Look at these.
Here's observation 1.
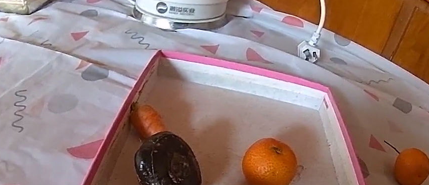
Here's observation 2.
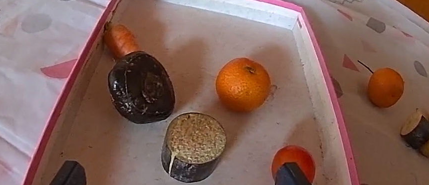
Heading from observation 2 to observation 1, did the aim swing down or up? up
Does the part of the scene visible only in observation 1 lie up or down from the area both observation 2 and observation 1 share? up
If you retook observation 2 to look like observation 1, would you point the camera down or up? up
